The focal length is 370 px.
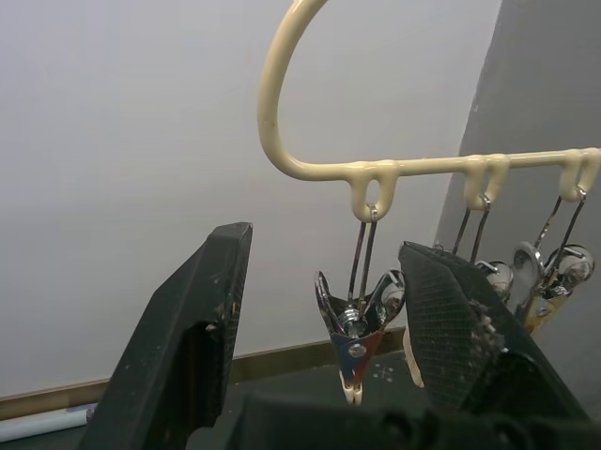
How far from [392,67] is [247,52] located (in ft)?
0.843

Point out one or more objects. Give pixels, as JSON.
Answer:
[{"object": "end clip", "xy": [356, 329]}]

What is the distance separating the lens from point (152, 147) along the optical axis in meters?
0.579

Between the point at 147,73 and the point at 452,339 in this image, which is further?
the point at 147,73

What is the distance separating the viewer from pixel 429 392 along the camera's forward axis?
0.084m

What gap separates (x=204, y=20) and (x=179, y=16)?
1.31 inches

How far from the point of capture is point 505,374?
0.211ft

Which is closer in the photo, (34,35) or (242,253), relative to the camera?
(242,253)

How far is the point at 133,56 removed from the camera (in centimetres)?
51.9

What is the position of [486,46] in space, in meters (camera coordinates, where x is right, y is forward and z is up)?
(0.342, 0.674, 0.328)

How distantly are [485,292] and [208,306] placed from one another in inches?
2.15

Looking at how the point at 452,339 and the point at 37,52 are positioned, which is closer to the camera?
the point at 452,339

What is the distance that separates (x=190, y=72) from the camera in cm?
54.8

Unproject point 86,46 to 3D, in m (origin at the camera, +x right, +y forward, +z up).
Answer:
(-0.294, 0.498, 0.243)

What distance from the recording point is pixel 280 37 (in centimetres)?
9.4

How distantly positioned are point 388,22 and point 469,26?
0.531ft

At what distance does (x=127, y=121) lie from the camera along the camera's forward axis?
21.76 inches

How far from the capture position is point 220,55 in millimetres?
550
